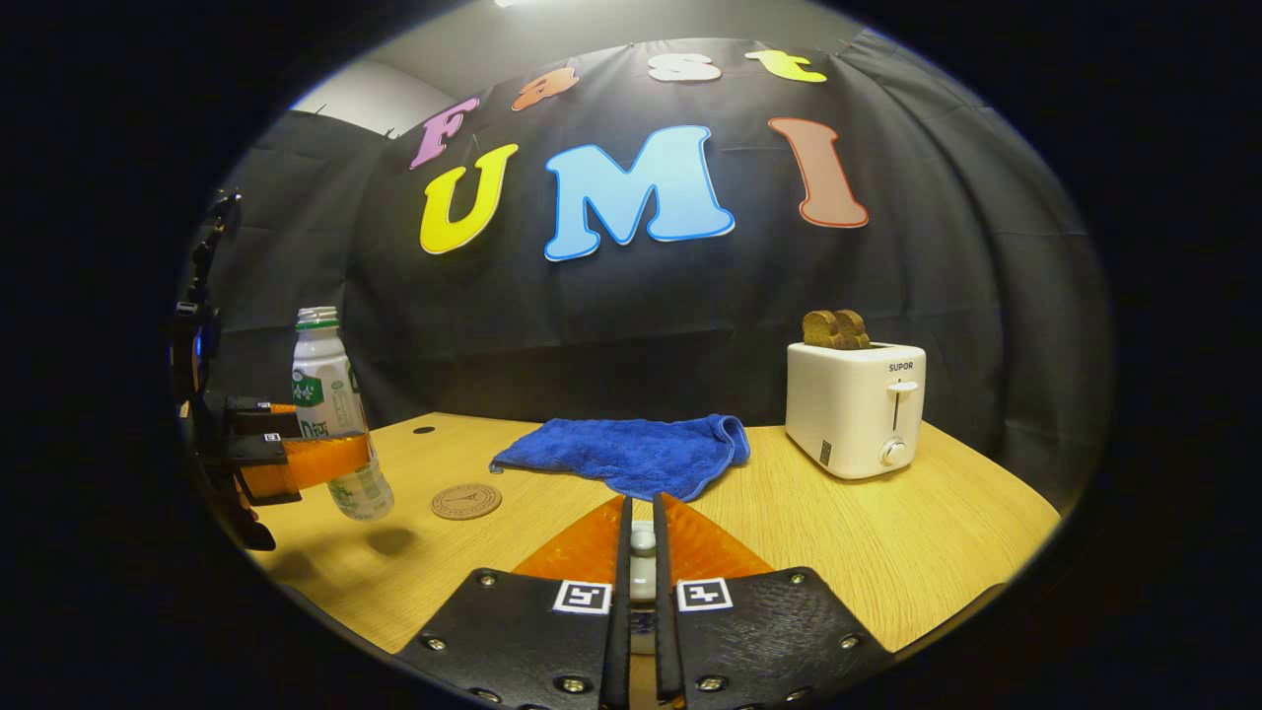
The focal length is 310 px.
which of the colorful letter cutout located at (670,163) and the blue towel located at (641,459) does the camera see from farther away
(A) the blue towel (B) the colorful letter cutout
(B) the colorful letter cutout
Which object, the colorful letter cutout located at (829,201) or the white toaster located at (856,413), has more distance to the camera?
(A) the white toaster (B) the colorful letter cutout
(B) the colorful letter cutout
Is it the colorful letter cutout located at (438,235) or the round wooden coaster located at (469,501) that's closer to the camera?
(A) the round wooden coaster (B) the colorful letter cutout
(A) the round wooden coaster
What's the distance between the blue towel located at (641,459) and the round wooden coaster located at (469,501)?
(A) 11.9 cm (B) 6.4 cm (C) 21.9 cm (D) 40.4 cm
(C) 21.9 cm
